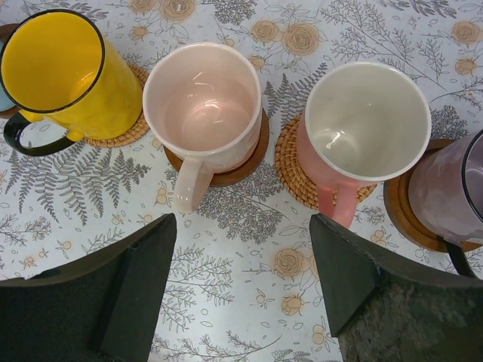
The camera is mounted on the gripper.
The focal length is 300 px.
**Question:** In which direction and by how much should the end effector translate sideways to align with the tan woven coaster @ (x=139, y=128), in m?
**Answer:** Best guess: 0.108m to the left.

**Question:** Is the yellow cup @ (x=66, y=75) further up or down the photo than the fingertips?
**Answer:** In the photo, the yellow cup @ (x=66, y=75) appears further up.

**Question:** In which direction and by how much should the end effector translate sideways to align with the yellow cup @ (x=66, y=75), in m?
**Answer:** Best guess: 0.174m to the left.

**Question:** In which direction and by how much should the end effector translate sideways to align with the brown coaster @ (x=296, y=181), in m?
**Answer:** Best guess: 0.051m to the right.

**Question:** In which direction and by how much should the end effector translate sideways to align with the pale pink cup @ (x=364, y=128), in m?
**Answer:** Best guess: 0.109m to the right.

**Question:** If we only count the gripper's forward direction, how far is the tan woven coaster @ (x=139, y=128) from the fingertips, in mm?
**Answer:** The tan woven coaster @ (x=139, y=128) is 159mm ahead.

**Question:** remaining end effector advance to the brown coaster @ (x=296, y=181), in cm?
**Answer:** Around 10.8cm to go.

